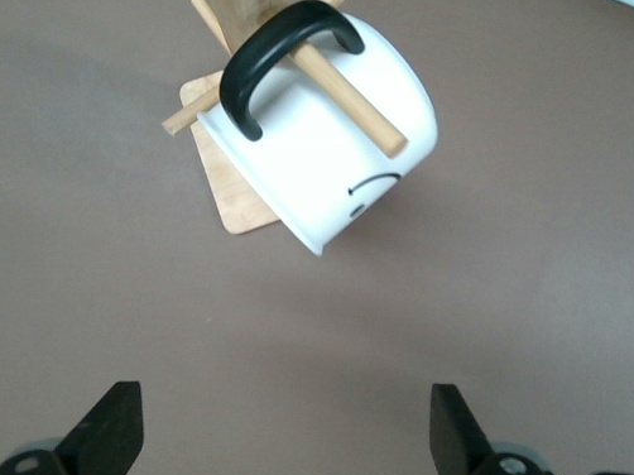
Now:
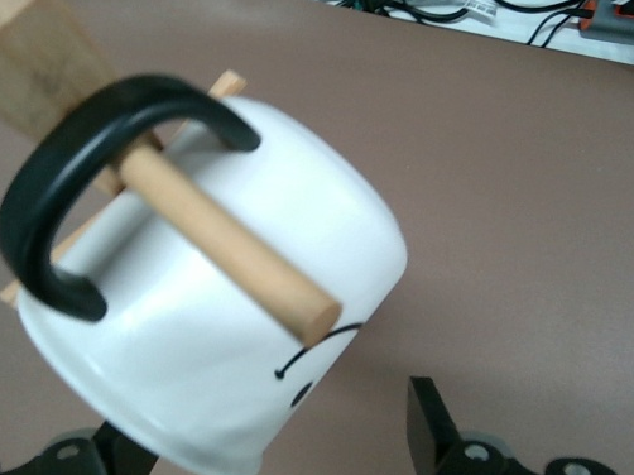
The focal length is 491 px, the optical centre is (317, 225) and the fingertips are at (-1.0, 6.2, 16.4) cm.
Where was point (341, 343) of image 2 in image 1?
[385, 184]
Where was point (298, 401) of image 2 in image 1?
[354, 214]
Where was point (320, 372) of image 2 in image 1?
[369, 198]
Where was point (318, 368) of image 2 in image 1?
[370, 195]
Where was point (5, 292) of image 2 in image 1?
[170, 119]
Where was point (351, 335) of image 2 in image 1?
[391, 182]
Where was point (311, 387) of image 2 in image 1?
[362, 208]
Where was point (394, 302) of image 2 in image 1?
[411, 194]
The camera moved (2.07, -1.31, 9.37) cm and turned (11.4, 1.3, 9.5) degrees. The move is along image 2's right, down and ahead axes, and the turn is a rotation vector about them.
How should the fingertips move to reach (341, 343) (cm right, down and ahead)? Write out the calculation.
Match in image 1: (385, 184)
Lens distortion: small
Corrected for the turn = (385, 184) rotated by (-11.4, -1.3, -9.5) degrees = (374, 272)
Disparity in y = 272 - 343 = -71 px
Pixels from centre = 272 - 225 = 47 px
Depth = (focal length · move down - pixels from centre · move ahead) / disparity = (491 · (-1.31) - 47 · 9.37) / (-71) = (-643.21 - 440.39) / (-71) = -1083.6 / (-71) = 15.3 cm
Right of the camera = (x - centre x) · depth / focal length = (341 - 317) · 15.3 / 491 = 0.7 cm
Down from the camera = (y - centre y) · depth / focal length = (343 - 225) · 15.3 / 491 = 3.7 cm
From the fingertips = (right, down, depth) - fingertips = (0.7, 3.7, 15.3) - (-1.0, 6.2, 16.4) = (1.7, -2.5, -1.1) cm
Between the fingers? no
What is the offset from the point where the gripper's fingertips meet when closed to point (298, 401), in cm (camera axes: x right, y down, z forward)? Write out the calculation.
Match in image 1: (354, 214)
Lens distortion: small
Corrected for the turn = (354, 214) rotated by (-11.4, -1.3, -9.5) degrees = (349, 307)
Disparity in y = 307 - 401 = -94 px
Pixels from centre = 307 - 225 = 82 px
Depth = (focal length · move down - pixels from centre · move ahead) / disparity = (491 · (-1.31) - 82 · 9.37) / (-94) = (-643.21 - 768.34) / (-94) = -1411.55 / (-94) = 15.0 cm
Right of the camera = (x - centre x) · depth / focal length = (298 - 317) · 15.0 / 491 = -0.6 cm
Down from the camera = (y - centre y) · depth / focal length = (401 - 225) · 15.0 / 491 = 5.4 cm
From the fingertips = (right, down, depth) - fingertips = (-0.6, 5.4, 15.0) - (-1.0, 6.2, 16.4) = (0.4, -0.8, -1.4) cm
Between the fingers? yes
